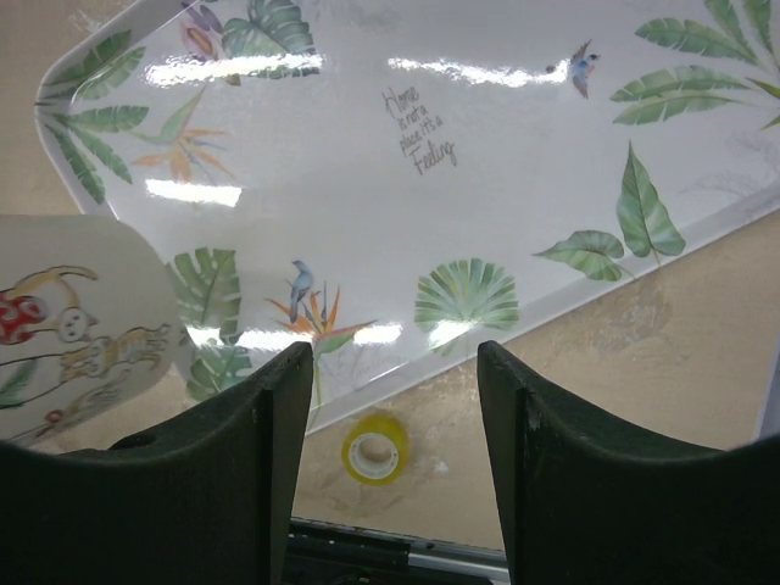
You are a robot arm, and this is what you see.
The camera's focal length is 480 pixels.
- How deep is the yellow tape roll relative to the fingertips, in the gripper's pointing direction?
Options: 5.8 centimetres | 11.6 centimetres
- 5.8 centimetres
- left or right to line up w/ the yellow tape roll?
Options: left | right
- left
